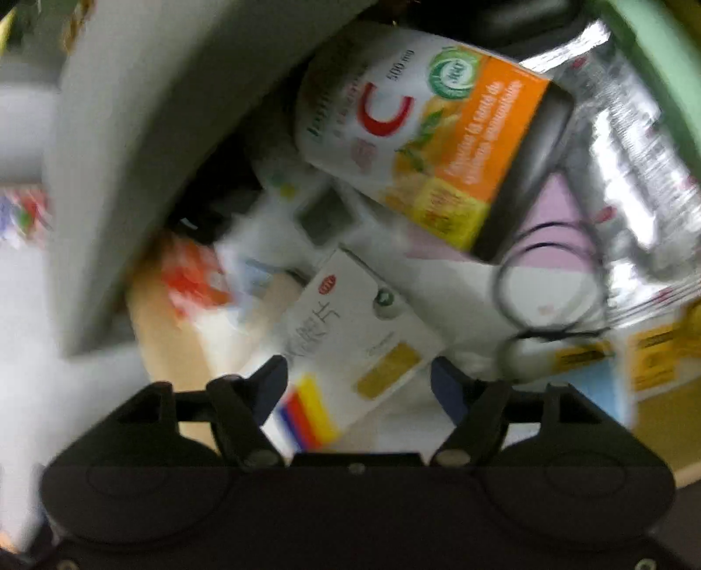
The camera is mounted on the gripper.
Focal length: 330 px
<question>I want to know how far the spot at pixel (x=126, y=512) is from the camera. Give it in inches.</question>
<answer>1.3 inches</answer>
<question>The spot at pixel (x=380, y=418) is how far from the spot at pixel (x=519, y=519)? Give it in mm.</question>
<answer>155 millimeters</answer>
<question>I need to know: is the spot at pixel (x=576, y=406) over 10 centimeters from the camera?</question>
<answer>nope</answer>
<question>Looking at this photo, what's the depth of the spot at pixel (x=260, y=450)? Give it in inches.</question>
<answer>2.3 inches</answer>
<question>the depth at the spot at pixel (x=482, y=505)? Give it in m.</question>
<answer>0.041 meters</answer>
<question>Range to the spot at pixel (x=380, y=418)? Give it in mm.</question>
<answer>187 millimeters</answer>
